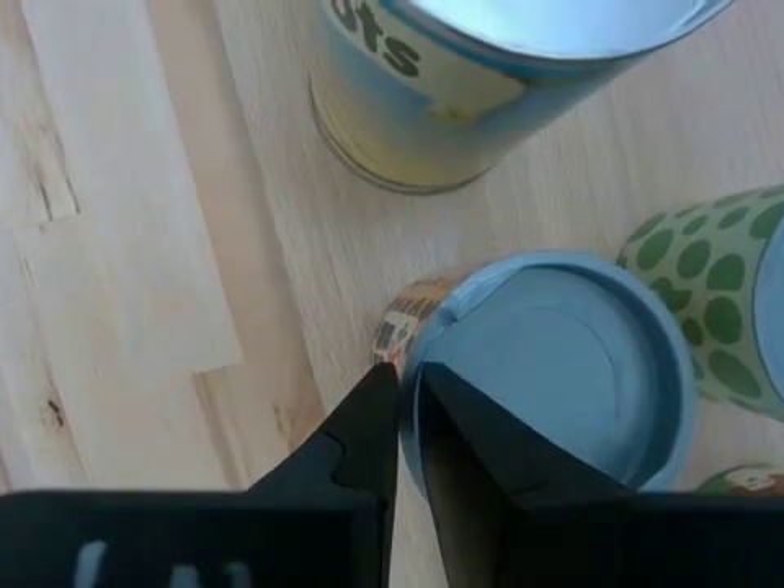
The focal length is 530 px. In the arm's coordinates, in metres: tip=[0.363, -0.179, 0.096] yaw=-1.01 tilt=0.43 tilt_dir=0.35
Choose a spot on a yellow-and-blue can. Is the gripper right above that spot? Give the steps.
Yellow-and-blue can: pixel (484, 82)
Spot straight below the gripper: (359, 359)
Gap right in the picture ≈ 0.004 m
Gap up in the picture ≈ 0.048 m
Picture right, in the arm's axes = (cos(yaw), sin(yaw)) = (cos(-1.01), sin(-1.01)) = (0.532, -0.847)
Picture up, in the arm's axes = (-sin(yaw), cos(yaw)) = (0.847, 0.532)
Move = gap right · picture right + gap up · picture up = 0.004 · (0.532, -0.847) + 0.048 · (0.847, 0.532) = (0.043, 0.022) m
New position = tip + move = (0.363, -0.179) + (0.043, 0.022) = (0.406, -0.157) m
Length of the move = √(0.043² + 0.022²) = 0.048 m
Lined up (within 0.02 m)? 0.048 ≥ 0.02, so no
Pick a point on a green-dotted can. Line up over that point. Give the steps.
Green-dotted can: pixel (778, 311)
Spot straight below the gripper: (359, 359)
Gap right in the picture ≈ 0.084 m
Gap up in the picture ≈ 0.017 m
Picture right, in the arm's axes = (cos(yaw), sin(yaw)) = (cos(-1.01), sin(-1.01)) = (0.532, -0.847)
Picture up, in the arm's axes = (-sin(yaw), cos(yaw)) = (0.847, 0.532)
Move = gap right · picture right + gap up · picture up = 0.084 · (0.532, -0.847) + 0.017 · (0.847, 0.532) = (0.059, -0.062) m
New position = tip + move = (0.363, -0.179) + (0.059, -0.062) = (0.422, -0.241) m
Length of the move = √(0.059² + (-0.062)²) = 0.086 m
Lined up already (within 0.02 m)? 0.086 ≥ 0.02, so no
